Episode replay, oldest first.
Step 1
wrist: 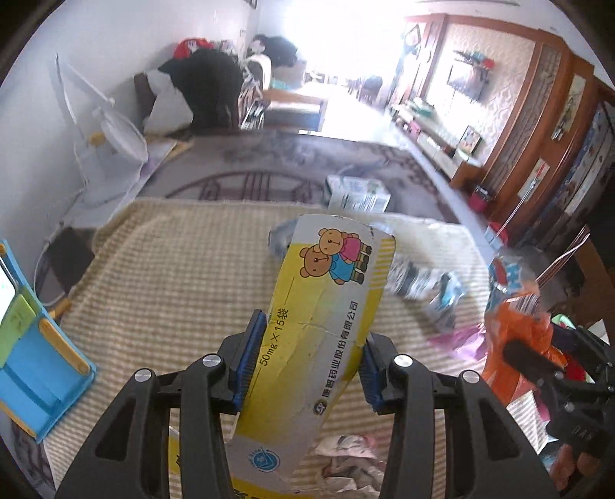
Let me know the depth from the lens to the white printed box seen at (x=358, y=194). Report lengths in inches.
around 15.0 in
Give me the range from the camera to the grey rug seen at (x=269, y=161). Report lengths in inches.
around 18.8 in
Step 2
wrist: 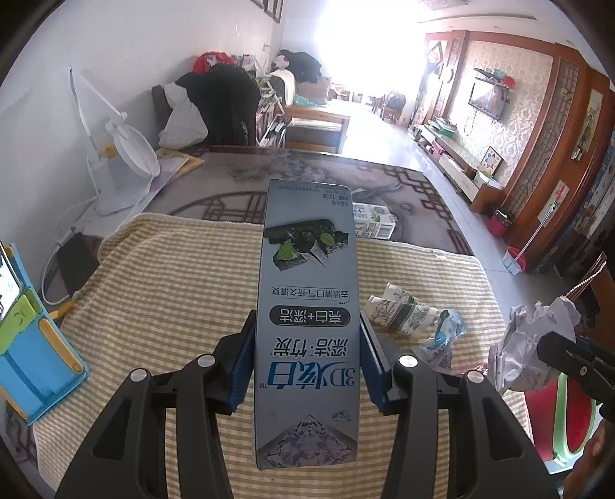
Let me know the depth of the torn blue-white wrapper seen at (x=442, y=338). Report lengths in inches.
around 9.5 in
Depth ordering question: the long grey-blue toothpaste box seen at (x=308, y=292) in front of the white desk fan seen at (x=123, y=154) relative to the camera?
yes
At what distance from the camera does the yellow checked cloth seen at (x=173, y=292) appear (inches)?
around 11.1 in
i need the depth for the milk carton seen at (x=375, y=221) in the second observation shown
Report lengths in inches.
around 14.7 in
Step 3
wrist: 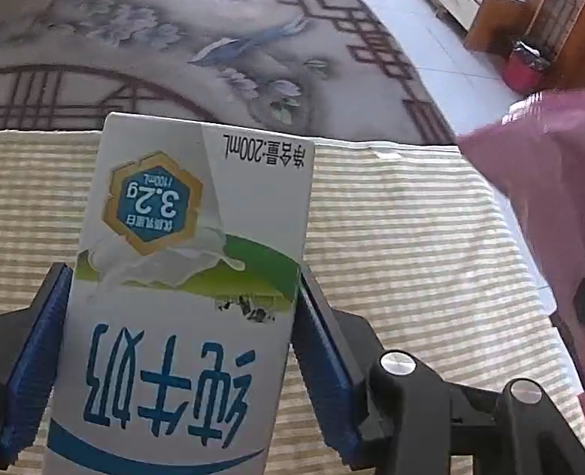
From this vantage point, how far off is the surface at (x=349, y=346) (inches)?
around 3.6 in
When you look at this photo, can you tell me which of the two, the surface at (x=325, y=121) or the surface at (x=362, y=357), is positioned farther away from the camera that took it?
the surface at (x=325, y=121)
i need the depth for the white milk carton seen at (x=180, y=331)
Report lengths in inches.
around 3.8 in
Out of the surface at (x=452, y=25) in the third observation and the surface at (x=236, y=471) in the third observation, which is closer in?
the surface at (x=236, y=471) in the third observation
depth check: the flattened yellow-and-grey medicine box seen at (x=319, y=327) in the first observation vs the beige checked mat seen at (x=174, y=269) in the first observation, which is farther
the beige checked mat
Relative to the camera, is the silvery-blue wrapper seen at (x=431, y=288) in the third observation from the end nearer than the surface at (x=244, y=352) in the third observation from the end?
no
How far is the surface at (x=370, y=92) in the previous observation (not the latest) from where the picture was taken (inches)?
around 157.7 in
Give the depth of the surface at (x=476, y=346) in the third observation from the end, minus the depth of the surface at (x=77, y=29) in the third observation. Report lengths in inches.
-7.8 in
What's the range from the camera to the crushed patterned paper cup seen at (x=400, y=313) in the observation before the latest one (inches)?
around 10.0 in
